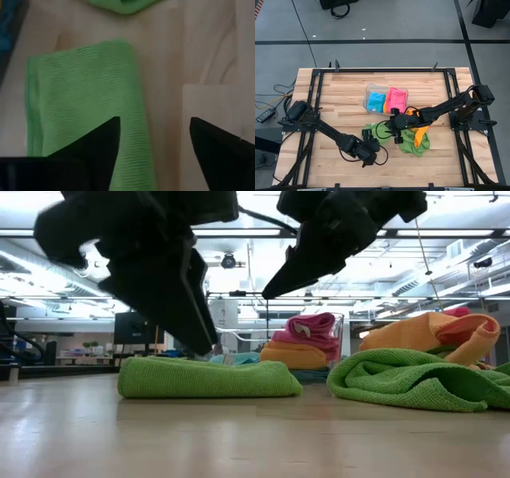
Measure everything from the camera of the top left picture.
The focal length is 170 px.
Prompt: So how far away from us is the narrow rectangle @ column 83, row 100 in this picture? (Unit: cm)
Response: Depth: 15.4 cm.

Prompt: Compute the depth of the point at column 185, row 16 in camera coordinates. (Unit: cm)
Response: The camera is 16.5 cm from the point at column 185, row 16.

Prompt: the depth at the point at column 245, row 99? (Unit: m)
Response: 0.136 m.

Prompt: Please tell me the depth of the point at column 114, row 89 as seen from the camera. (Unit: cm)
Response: Depth: 14.7 cm.

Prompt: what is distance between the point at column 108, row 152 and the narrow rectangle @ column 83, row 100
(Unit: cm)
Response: ~8.3 cm

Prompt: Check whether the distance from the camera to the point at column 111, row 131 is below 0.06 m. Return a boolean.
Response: False

